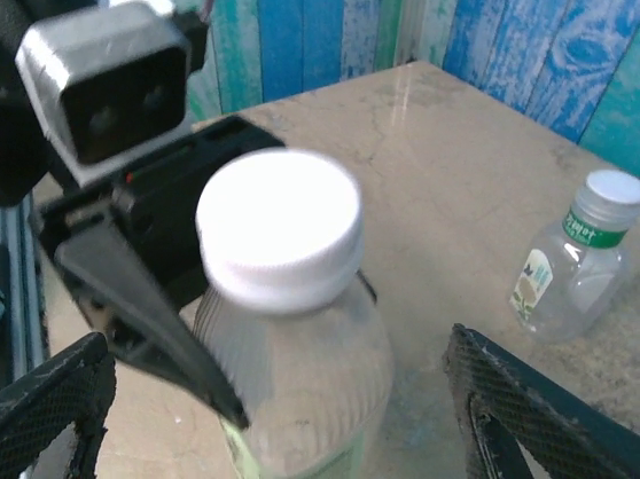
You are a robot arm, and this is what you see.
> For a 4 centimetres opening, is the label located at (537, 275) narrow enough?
yes
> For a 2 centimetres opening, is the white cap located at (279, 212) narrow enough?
no
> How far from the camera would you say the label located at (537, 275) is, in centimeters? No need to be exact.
37 centimetres
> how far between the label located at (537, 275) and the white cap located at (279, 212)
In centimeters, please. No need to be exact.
36 centimetres
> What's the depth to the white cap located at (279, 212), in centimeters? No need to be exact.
10 centimetres
